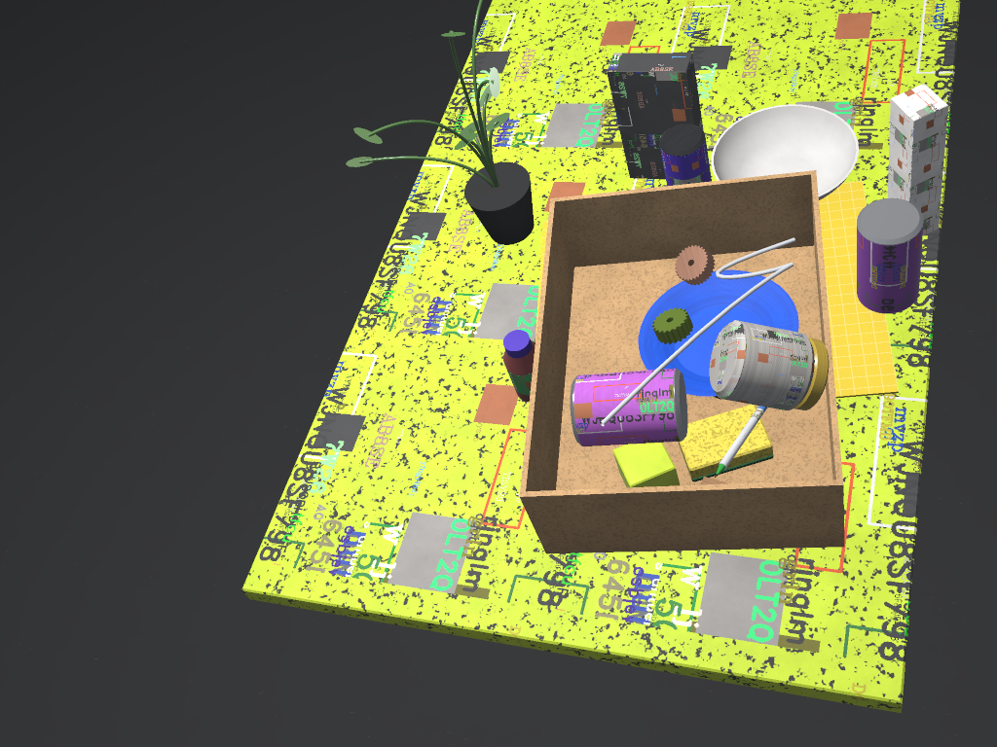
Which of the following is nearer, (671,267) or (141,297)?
(671,267)

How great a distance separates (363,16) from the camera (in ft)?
11.26

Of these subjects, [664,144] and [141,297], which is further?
[141,297]

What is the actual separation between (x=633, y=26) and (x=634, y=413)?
781 mm

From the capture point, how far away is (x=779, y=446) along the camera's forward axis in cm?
118.1

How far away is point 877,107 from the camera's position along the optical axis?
56.79 inches

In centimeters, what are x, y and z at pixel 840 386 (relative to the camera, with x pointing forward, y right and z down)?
(120.9, 36.8, 1.4)

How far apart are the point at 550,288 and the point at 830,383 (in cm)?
33.5

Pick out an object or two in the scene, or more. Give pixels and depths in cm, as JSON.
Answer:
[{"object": "jar", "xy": [768, 367], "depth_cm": 106.4}, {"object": "pen", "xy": [740, 440], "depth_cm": 114.7}]

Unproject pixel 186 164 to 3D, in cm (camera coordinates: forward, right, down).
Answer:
(321.3, -89.1, -59.6)

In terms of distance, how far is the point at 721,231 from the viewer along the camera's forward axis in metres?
1.32

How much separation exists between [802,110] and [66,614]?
1.83 metres

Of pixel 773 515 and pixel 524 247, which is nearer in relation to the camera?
pixel 773 515

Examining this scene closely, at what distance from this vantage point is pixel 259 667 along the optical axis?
7.209 ft

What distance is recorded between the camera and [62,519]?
2.55 m

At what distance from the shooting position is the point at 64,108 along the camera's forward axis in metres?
3.54

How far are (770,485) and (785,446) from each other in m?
0.16

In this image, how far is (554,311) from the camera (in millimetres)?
1271
